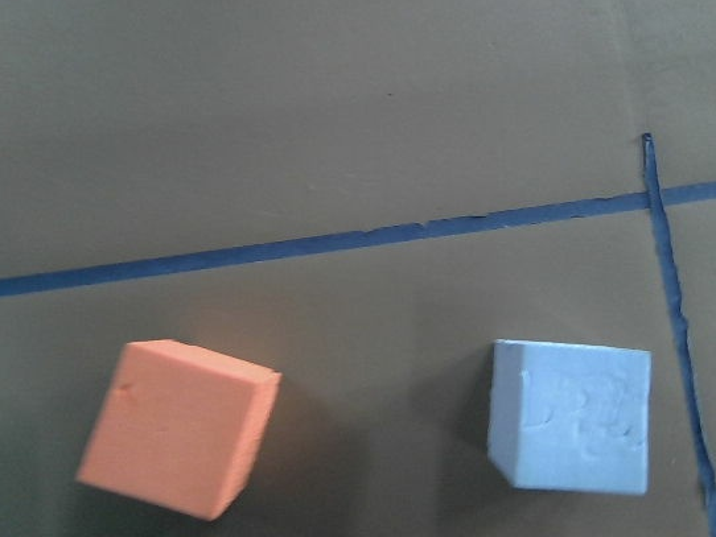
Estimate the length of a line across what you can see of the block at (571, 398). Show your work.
Physical size: about 6.2 cm
Endpoints: (566, 490), (574, 344)
Size in the image = sqrt((574 - 566)^2 + (490 - 344)^2) = 146 px
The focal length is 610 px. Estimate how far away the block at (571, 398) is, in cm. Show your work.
Distance = focal length * physical size / size in the image = 610 * 6.2 / 146 = 25.9 cm
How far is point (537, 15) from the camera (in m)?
0.362
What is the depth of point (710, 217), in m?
0.349
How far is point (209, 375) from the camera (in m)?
0.271
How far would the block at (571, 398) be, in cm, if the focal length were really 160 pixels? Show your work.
Distance = focal length * physical size / size in the image = 160 * 6.2 / 146 = 6.8 cm
